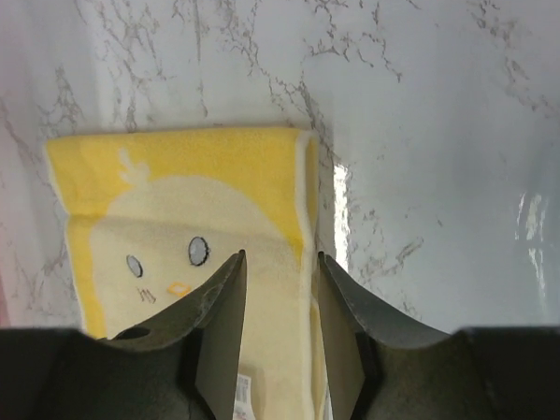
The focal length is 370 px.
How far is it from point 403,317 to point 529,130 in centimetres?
13.1

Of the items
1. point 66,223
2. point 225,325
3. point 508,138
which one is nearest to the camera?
point 225,325

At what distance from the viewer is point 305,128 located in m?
0.21

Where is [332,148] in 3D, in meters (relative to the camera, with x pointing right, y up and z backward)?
(0.030, 0.035, -0.209)

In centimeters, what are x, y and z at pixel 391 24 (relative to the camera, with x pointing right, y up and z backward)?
(5.6, 9.3, -18.2)

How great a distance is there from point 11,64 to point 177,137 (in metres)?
0.22

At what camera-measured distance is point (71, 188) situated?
0.31 meters

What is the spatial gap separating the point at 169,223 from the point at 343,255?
0.13 meters

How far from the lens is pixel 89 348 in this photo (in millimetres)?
37

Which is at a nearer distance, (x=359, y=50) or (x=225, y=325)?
(x=225, y=325)

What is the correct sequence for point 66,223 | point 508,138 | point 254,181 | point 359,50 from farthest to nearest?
point 66,223, point 254,181, point 359,50, point 508,138

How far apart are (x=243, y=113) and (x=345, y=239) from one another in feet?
0.33

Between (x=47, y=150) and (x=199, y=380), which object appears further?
(x=47, y=150)

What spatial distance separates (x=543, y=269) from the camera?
17.0 centimetres

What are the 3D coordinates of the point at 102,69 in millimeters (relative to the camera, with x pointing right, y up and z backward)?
(-139, 110, -286)

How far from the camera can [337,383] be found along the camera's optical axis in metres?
0.09

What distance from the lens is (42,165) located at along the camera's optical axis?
35.1cm

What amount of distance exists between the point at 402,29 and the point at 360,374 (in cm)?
17.2

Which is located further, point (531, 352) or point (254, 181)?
point (254, 181)

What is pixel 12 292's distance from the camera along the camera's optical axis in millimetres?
433

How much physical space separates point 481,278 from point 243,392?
0.17 meters

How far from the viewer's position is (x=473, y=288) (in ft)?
0.61

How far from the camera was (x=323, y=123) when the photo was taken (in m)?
0.21
